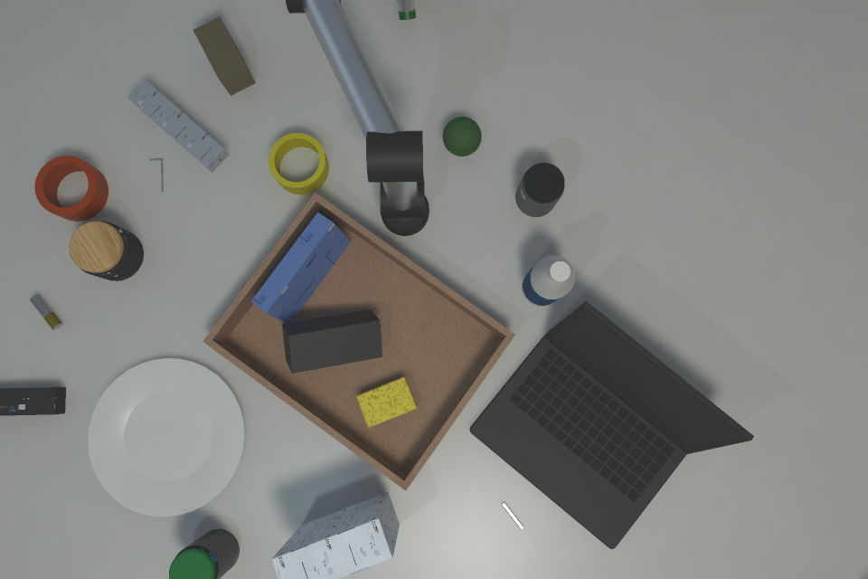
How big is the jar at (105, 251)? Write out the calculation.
Actual size ≈ 8.5 cm
Edge pixels: (98, 276), (114, 225)
Size in pixels = √((114 - 98)² + (276 - 225)²) = 53 px
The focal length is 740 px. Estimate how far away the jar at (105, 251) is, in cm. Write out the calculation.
Distance from the camera = focal length × actual size / size in pixels = 740 × 8.5 / 53 = 118.7 cm
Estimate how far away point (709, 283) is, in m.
1.267
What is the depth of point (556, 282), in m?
1.096
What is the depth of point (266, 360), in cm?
124.5
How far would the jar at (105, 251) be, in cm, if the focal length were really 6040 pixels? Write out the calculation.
Distance from the camera = focal length × actual size / size in pixels = 6040 × 8.5 / 53 = 968.7 cm
